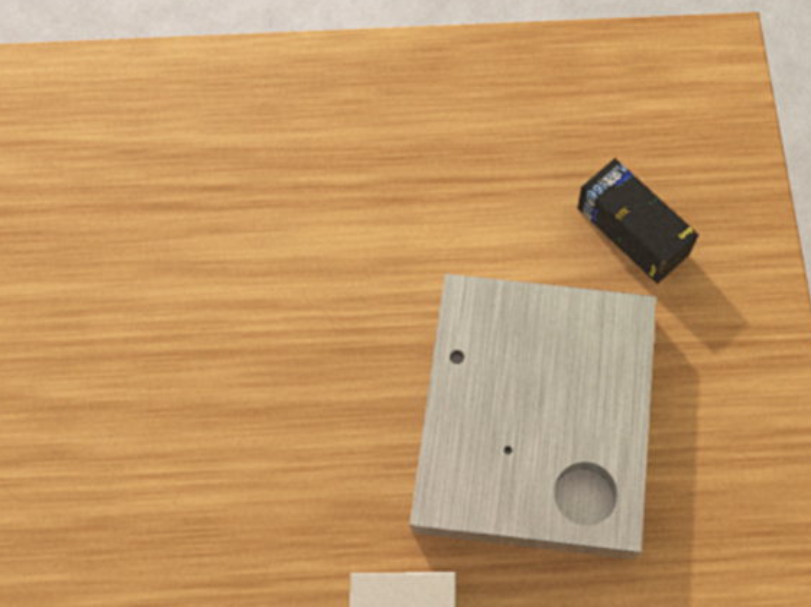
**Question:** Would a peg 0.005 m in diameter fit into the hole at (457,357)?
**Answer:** yep

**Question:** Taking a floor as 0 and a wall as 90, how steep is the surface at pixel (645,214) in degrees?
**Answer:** 0

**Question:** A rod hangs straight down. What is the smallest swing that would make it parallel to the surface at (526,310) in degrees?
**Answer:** 90

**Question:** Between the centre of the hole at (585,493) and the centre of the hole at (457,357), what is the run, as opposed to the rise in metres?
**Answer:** 0.091

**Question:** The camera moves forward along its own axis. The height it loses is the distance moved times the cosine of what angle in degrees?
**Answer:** 21

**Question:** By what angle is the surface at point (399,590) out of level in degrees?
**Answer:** 0

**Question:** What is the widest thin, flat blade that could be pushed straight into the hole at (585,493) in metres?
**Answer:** 0.030

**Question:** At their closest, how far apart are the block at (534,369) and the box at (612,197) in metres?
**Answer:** 0.016

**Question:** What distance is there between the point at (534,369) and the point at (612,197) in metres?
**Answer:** 0.102

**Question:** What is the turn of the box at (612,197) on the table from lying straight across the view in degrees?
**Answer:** 49

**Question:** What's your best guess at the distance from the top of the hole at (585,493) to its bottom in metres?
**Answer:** 0.018

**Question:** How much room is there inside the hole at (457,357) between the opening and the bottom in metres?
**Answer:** 0.010

